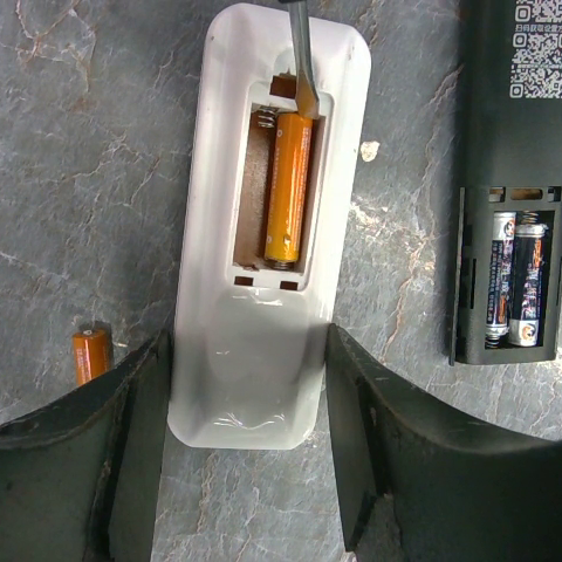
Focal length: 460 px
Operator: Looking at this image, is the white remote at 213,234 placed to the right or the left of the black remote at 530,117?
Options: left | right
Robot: left
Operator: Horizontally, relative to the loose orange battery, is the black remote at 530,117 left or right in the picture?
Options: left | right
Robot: right
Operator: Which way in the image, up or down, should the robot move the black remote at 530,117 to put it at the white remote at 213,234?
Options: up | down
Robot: down
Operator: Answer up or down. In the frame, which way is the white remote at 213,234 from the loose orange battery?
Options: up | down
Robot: up
